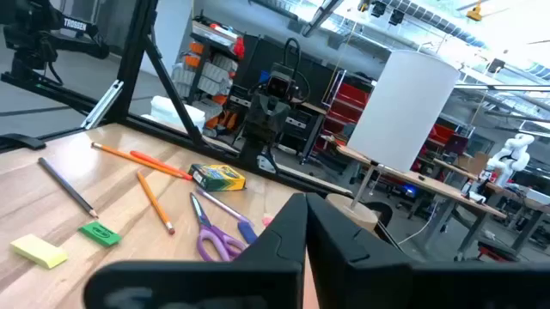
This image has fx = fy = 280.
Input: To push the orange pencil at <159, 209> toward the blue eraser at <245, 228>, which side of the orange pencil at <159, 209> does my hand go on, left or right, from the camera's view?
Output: left
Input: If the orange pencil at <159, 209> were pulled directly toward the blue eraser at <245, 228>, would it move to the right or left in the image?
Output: right
